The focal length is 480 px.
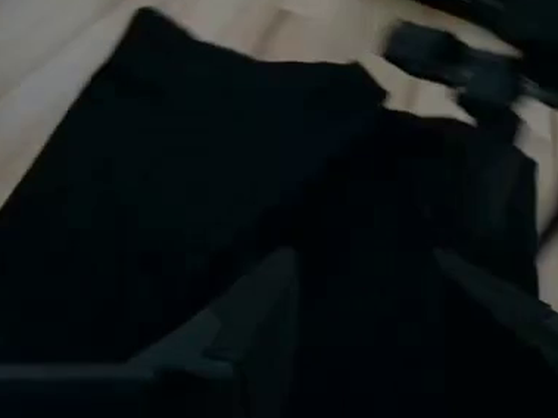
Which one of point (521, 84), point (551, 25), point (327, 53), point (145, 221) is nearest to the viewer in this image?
point (551, 25)

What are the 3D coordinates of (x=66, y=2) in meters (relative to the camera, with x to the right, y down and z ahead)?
(-0.164, -0.162, 0.384)

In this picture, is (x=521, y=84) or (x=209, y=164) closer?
(x=521, y=84)

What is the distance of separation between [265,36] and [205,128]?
137 mm

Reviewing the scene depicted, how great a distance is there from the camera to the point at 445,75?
0.735 feet

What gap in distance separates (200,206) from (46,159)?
3.67 inches

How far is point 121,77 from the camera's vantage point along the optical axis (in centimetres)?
34.2

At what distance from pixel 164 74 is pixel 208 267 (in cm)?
16.5

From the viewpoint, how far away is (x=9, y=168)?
280 mm

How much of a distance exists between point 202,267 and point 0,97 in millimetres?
174

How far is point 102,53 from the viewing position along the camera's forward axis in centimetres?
35.6

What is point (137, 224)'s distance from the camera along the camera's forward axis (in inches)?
10.52

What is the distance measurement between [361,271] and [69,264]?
0.490 feet

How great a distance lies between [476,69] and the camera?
214 millimetres

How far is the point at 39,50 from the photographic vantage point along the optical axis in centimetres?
34.4

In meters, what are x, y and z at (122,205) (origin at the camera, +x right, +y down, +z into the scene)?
(-0.086, -0.002, 0.276)

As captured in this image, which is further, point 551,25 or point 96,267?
point 96,267

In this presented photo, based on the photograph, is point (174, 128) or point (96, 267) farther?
point (174, 128)

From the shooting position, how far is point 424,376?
229mm

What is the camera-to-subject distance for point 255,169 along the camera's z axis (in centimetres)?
29.9

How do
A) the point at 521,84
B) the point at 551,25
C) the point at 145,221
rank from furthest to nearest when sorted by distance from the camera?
the point at 145,221, the point at 521,84, the point at 551,25

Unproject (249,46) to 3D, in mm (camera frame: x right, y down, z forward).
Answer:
(-24, -136, 398)

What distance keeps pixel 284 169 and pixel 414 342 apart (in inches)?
5.06
